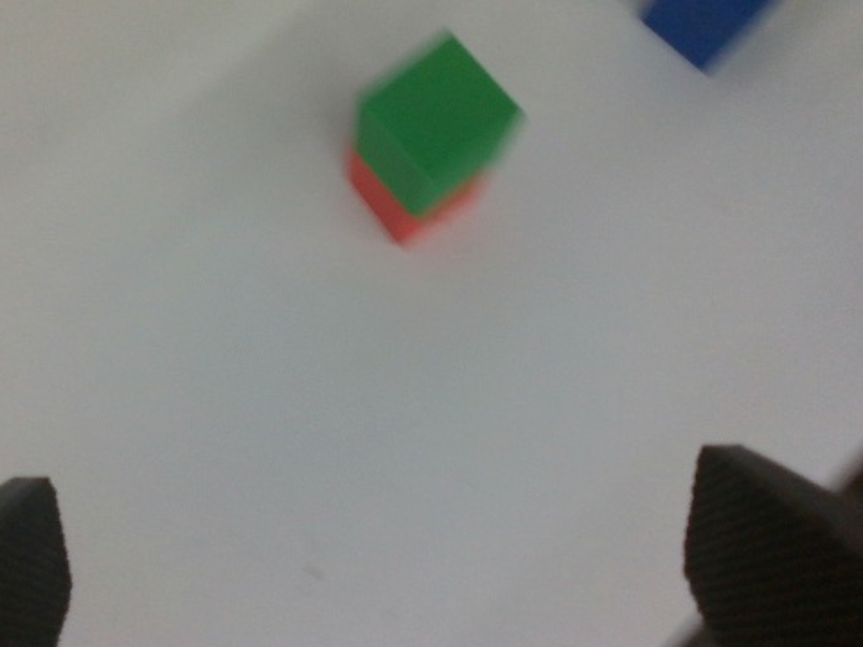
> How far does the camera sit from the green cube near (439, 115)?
about 34.7 cm
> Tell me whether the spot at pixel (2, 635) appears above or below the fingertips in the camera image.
below
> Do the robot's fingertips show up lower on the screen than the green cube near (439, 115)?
yes
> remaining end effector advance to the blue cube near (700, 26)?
about 36.8 cm
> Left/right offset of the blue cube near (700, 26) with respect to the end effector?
right by 19.1 cm
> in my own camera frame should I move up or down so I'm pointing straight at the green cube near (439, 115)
up
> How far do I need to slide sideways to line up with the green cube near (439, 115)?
right by 4.0 cm
